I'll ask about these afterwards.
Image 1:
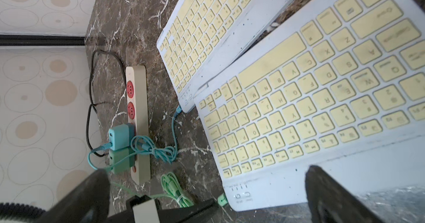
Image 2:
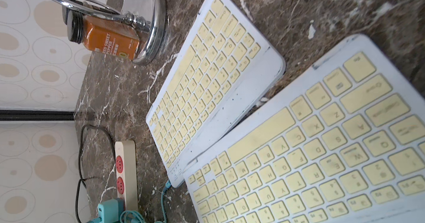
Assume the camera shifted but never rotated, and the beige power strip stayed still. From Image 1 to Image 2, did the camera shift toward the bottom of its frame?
no

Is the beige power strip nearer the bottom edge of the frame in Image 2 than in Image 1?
yes

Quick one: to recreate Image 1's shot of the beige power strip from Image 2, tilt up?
no

